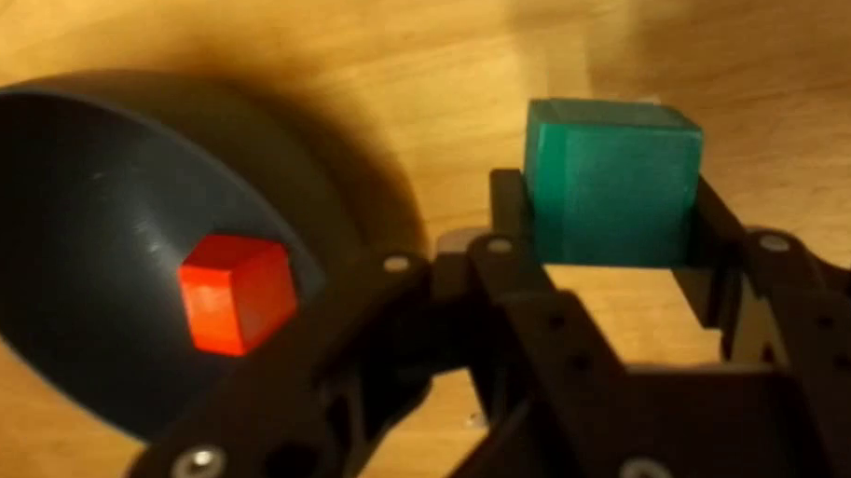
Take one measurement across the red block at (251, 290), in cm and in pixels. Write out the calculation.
True size ≈ 4.5 cm
Edge pixels: (183, 302), (293, 283)
Size in pixels = √((293 − 183)² + (302 − 283)²) = 112 px
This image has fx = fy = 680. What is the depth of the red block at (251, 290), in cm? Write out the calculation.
Depth = focal length × true size / size in pixels = 680 × 4.5 / 112 = 27.3 cm
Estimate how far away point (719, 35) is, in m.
0.202
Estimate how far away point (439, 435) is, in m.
0.339
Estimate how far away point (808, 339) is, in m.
0.094
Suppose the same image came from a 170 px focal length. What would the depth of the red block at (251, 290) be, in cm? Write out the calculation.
Depth = focal length × true size / size in pixels = 170 × 4.5 / 112 = 6.8 cm
